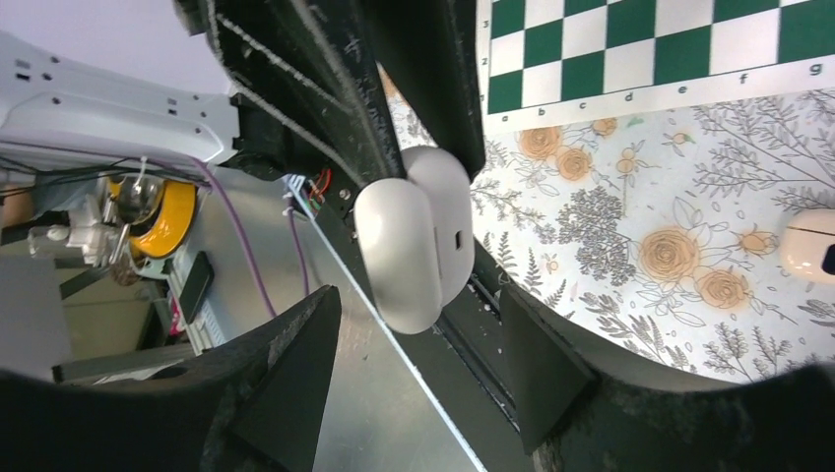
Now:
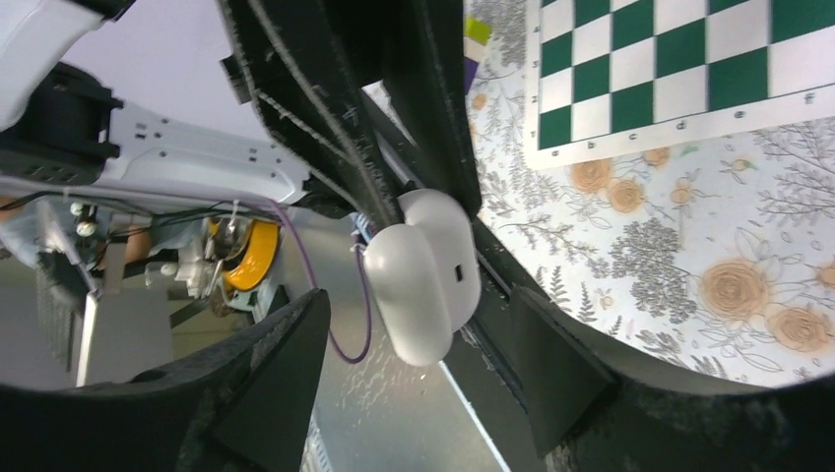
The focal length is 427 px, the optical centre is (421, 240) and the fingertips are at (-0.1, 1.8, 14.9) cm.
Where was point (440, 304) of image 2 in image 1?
[433, 273]
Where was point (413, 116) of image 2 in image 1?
[402, 61]
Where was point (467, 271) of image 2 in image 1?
[465, 239]
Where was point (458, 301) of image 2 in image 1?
[452, 271]
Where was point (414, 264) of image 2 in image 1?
[412, 228]
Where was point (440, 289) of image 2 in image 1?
[435, 257]
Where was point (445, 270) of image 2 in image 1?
[444, 237]
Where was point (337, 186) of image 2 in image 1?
[318, 140]
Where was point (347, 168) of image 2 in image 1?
[334, 117]
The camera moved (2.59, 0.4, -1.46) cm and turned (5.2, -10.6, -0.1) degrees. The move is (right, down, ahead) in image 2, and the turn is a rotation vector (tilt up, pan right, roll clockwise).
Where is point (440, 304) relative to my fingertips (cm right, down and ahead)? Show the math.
In image 1: (433, 273)
Lens distortion: small
With the camera's turn undone = (433, 273) rotated by (-5.2, 10.6, 0.1) degrees = (514, 314)
Disparity in x = 514 - 440 = 74 px
Pixels from centre = 514 - 421 = 93 px
Depth = (focal length × move right - pixels from centre × move ahead) / disparity = (427 × 2.59 - 93 × (-1.46)) / 74 = (1105.93 - (-135.78)) / 74 = 1241.71 / 74 = 16.8 cm
Right of the camera = (x - centre x) × depth / focal length = (440 - 421) × 16.8 / 427 = 0.7 cm
Down from the camera = (y - centre y) × depth / focal length = (304 - 240) × 16.8 / 427 = 2.5 cm
Offset = (right, down, depth) - fingertips = (0.7, 2.5, 16.8) - (-0.1, 1.8, 14.9) = (0.8, 0.7, 1.9) cm
Would the fingertips close on that exact spot? no
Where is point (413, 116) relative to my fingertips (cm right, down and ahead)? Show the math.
In image 1: (402, 61)
Lens distortion: small
With the camera's turn undone = (402, 61) rotated by (-5.2, 10.6, 0.1) degrees = (481, 104)
Disparity in x = 481 - 413 = 68 px
Pixels from centre = 481 - 421 = 60 px
Depth = (focal length × move right - pixels from centre × move ahead) / disparity = (427 × 2.59 - 60 × (-1.46)) / 68 = (1105.93 - (-87.6)) / 68 = 1193.53 / 68 = 17.6 cm
Right of the camera = (x - centre x) × depth / focal length = (413 - 421) × 17.6 / 427 = -0.3 cm
Down from the camera = (y - centre y) × depth / focal length = (116 - 240) × 17.6 / 427 = -5.1 cm
Offset = (right, down, depth) - fingertips = (-0.3, -5.1, 17.6) - (-0.1, 1.8, 14.9) = (-0.2, -6.9, 2.7) cm
Would the fingertips close on that exact spot? no
